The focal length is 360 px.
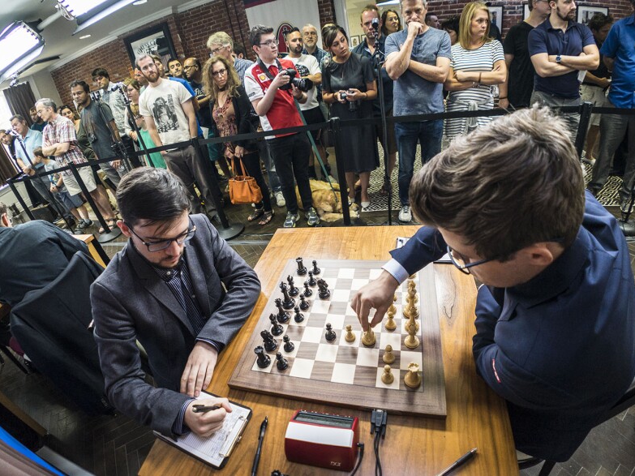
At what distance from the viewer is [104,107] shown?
15.8ft

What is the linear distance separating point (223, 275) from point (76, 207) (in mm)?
5207

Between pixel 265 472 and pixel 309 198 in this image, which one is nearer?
pixel 265 472

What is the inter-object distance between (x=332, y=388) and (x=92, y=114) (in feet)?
17.5

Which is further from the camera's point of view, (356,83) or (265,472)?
(356,83)

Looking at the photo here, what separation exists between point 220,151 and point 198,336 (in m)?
3.83

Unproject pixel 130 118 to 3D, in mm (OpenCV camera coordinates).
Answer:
(-1911, -1221, 3642)

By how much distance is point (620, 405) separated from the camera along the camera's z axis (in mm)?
991

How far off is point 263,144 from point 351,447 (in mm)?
3959

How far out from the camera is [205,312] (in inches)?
62.1

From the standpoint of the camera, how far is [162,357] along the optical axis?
4.86 feet

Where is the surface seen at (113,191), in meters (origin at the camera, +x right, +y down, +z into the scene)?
(-3.50, -0.79, 6.09)

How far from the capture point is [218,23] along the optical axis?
26.4 feet

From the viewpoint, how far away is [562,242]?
0.78 metres

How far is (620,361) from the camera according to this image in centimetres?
82

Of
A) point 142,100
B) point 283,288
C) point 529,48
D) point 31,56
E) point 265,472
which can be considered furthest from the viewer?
point 31,56

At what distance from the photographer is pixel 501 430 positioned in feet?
3.08

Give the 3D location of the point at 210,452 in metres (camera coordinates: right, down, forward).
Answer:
(-0.30, 0.61, 1.01)

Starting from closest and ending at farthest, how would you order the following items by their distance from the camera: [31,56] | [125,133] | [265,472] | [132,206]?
[265,472] < [132,206] < [31,56] < [125,133]

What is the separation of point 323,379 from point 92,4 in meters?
3.48

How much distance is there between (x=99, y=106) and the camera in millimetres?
4798

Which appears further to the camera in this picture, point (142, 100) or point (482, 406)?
point (142, 100)

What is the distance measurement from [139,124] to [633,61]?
576 centimetres
